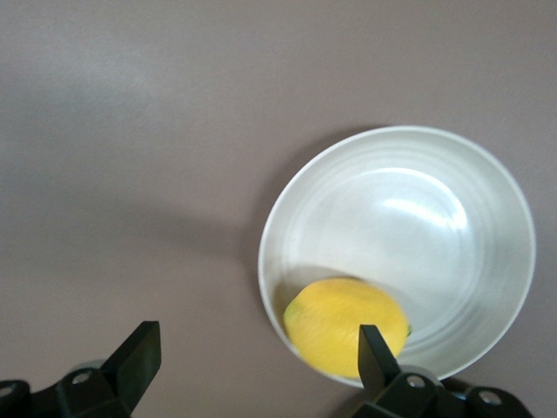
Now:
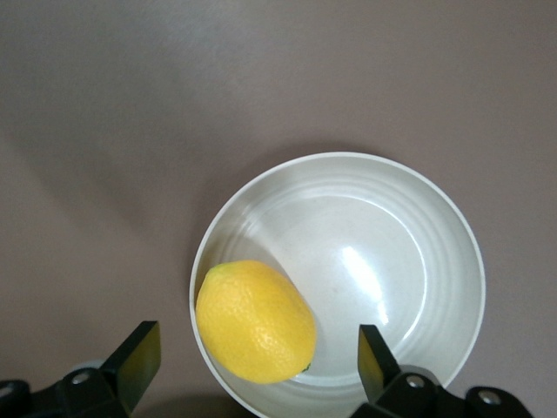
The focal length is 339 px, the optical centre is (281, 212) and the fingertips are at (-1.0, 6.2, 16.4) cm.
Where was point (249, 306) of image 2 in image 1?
[330, 325]
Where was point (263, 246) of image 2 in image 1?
[309, 264]
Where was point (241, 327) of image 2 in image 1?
[336, 345]
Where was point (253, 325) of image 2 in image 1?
[343, 337]
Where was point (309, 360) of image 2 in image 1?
[406, 327]
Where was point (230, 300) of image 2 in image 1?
[313, 329]
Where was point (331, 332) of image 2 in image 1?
[409, 288]
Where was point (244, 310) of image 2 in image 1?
[329, 330]
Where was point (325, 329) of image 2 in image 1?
[404, 289]
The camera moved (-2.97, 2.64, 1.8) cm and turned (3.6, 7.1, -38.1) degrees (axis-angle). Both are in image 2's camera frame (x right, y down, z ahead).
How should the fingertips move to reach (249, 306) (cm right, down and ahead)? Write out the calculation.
In image 1: (330, 325)
Lens distortion: small
With the camera's turn undone = (330, 325) rotated by (-3.6, -7.1, 38.1) degrees = (202, 341)
Parallax in x = 202 - 249 = -47 px
Pixels from centre = 202 - 281 = -79 px
Depth = (focal length × move right - pixels from centre × move ahead) / parallax = (339 × (-2.97) - (-79) × 1.8) / (-47) = (-1006.83 - (-142.2)) / (-47) = -864.63 / (-47) = 18.4 cm
Right of the camera = (x - centre x) × depth / focal length = (249 - 281) × 18.4 / 339 = -1.7 cm
Down from the camera = (y - centre y) × depth / focal length = (306 - 212) × 18.4 / 339 = 5.1 cm
Offset = (right, down, depth) - fingertips = (-1.7, 5.1, 18.4) - (-1.0, 6.2, 16.4) = (-0.7, -1.1, 2.0) cm
Between the fingers? no
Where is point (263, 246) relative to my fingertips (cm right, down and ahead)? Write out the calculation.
In image 1: (309, 264)
Lens distortion: small
With the camera's turn undone = (309, 264) rotated by (-3.6, -7.1, 38.1) degrees = (224, 278)
Parallax in x = 224 - 263 = -39 px
Pixels from centre = 224 - 281 = -57 px
Depth = (focal length × move right - pixels from centre × move ahead) / parallax = (339 × (-2.97) - (-57) × 1.8) / (-39) = (-1006.83 - (-102.6)) / (-39) = -904.23 / (-39) = 23.2 cm
Right of the camera = (x - centre x) × depth / focal length = (263 - 281) × 23.2 / 339 = -1.2 cm
Down from the camera = (y - centre y) × depth / focal length = (246 - 212) × 23.2 / 339 = 2.3 cm
Offset = (right, down, depth) - fingertips = (-1.2, 2.3, 23.2) - (-1.0, 6.2, 16.4) = (-0.2, -3.9, 6.8) cm
Between the fingers? no
